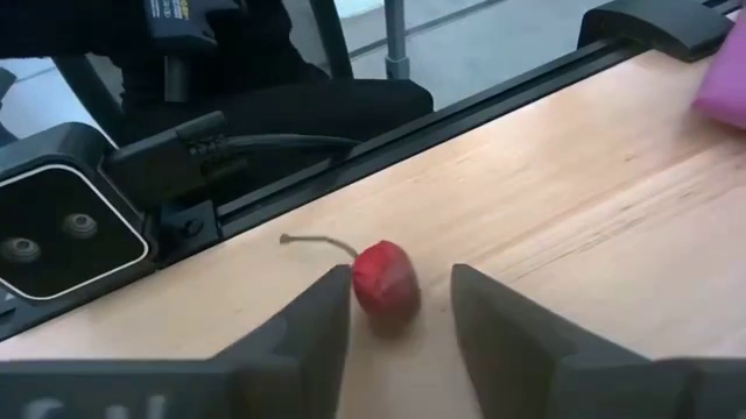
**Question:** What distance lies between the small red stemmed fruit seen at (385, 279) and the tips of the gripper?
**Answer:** 0.9 cm

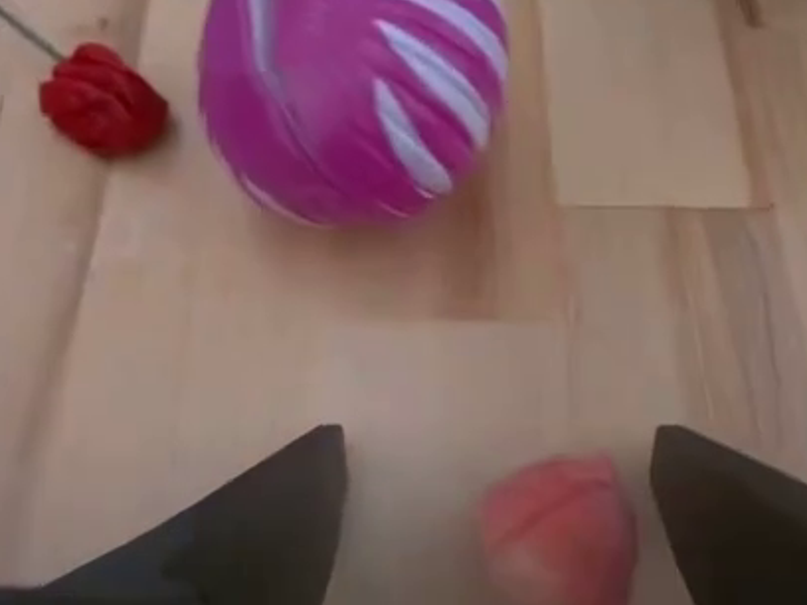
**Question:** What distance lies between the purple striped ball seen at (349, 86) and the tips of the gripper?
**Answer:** 6.2 cm

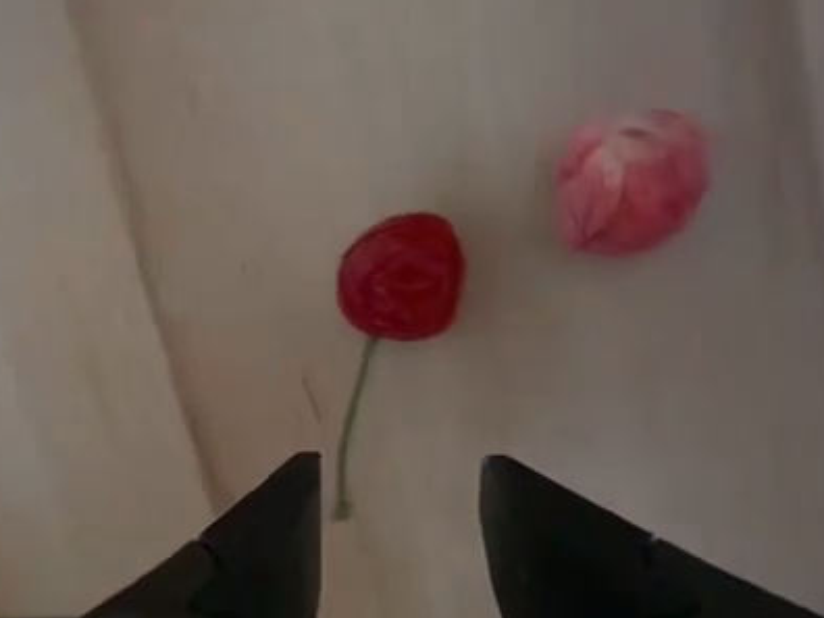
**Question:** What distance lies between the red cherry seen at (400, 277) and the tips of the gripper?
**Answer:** 4.2 cm

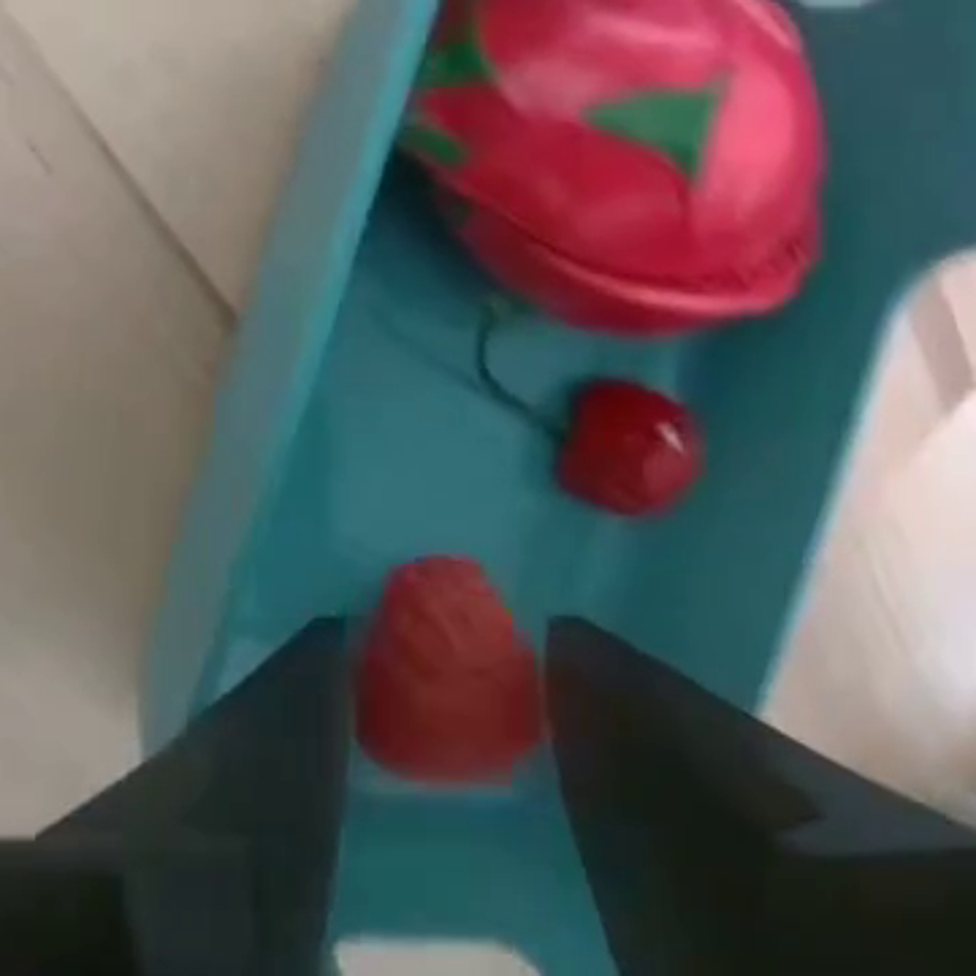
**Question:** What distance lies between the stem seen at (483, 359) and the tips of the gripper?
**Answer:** 5.8 cm

